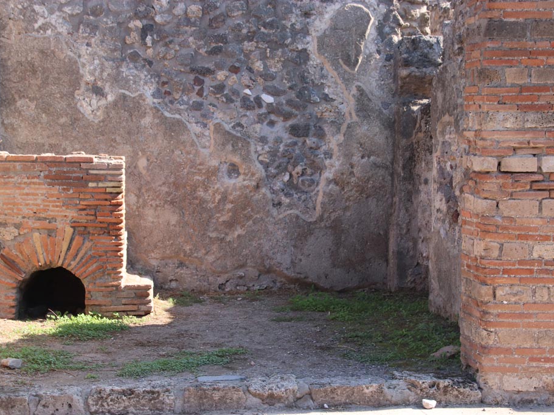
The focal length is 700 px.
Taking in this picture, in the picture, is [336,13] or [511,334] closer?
[511,334]

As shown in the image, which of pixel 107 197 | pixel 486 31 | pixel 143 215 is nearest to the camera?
pixel 486 31

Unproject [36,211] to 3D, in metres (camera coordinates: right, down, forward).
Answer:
(-2.05, 0.04, 5.95)

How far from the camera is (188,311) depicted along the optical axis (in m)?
6.53

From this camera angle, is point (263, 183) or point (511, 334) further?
point (263, 183)

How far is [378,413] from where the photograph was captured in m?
4.16

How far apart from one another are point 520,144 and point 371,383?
171 centimetres

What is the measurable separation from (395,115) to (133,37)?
2.78 meters

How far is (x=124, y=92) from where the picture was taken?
6938mm

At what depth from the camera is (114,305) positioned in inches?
240

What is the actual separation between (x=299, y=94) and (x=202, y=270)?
6.79 ft

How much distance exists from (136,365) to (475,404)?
2.22 metres

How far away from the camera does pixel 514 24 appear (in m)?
4.16

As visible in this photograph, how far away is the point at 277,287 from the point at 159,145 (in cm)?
191

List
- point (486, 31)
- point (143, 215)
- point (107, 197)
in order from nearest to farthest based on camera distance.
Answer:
point (486, 31) → point (107, 197) → point (143, 215)

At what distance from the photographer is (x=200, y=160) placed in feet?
23.2

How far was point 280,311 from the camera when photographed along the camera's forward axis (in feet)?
21.5

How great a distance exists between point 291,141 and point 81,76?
7.17 ft

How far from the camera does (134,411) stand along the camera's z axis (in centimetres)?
415

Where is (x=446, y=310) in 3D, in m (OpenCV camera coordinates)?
(1.41, 0.86, 5.81)

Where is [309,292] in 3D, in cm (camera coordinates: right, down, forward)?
(34, 89, 727)

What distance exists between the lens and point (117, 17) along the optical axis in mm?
6938

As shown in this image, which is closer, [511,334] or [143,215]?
[511,334]
